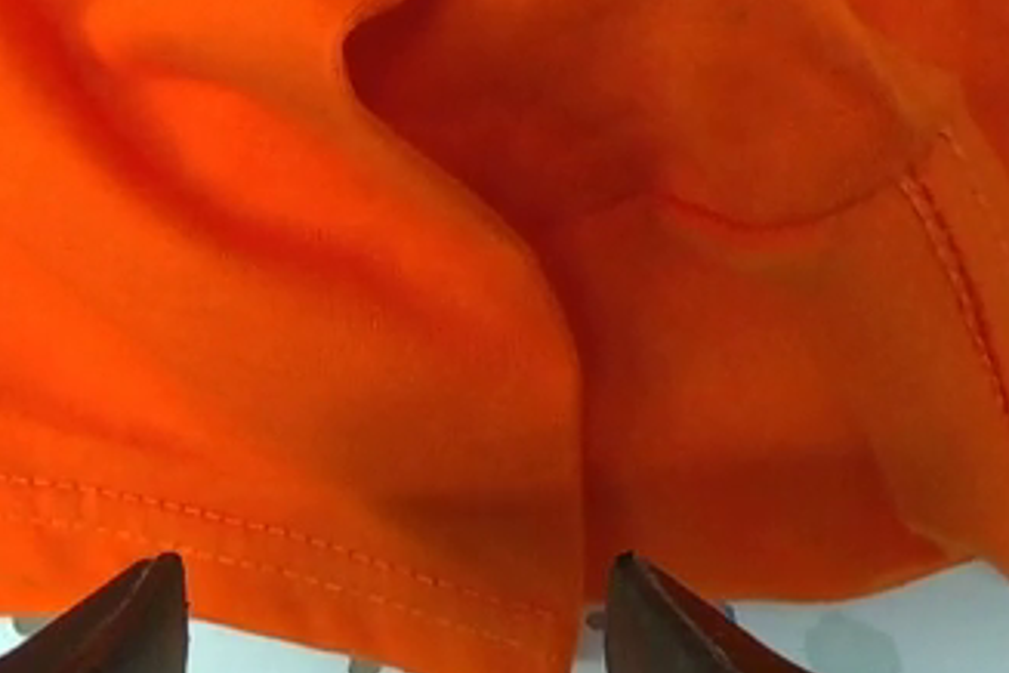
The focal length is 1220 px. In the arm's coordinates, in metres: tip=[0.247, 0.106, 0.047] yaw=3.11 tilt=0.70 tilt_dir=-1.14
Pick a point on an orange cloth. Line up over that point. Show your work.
Orange cloth: at (498, 10)
Spot straight below the gripper: (450, 535)
Offset right in the picture: about 0.012 m
Offset up in the picture: about 0.067 m
Picture right, in the arm's axes = (cos(yaw), sin(yaw)) = (cos(3.11), sin(3.11)) = (-1.000, 0.032)
Picture up, in the arm's axes = (-sin(yaw), cos(yaw)) = (-0.032, -1.000)
Move = offset right * picture right + offset up * picture up = 0.012 * (-1.000, 0.032) + 0.067 * (-0.032, -1.000) = (-0.014, -0.067) m
New position = tip + move = (0.247, 0.106) + (-0.014, -0.067) = (0.233, 0.039) m
Length of the move = sqrt((-0.014)^2 + (-0.067)^2) = 0.068 m
Lined up to begin with (within 0.02 m)? 0.068 >= 0.02, so no
